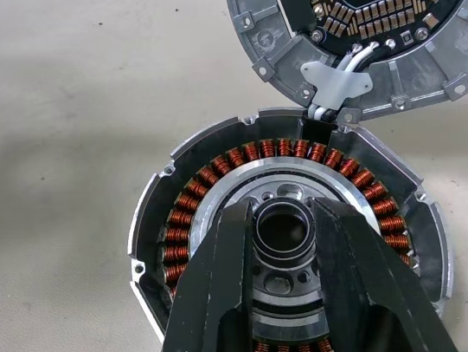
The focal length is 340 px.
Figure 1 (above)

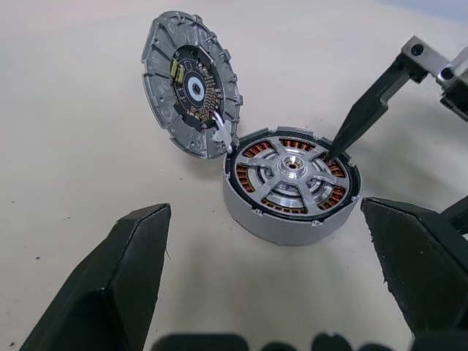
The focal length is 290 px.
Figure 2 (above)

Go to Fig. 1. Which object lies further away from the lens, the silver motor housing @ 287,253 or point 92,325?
point 92,325
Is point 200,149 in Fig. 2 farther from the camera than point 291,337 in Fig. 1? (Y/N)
Y
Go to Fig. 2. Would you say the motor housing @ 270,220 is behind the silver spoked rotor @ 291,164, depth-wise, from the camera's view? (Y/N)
N
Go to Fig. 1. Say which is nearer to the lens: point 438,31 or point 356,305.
point 356,305
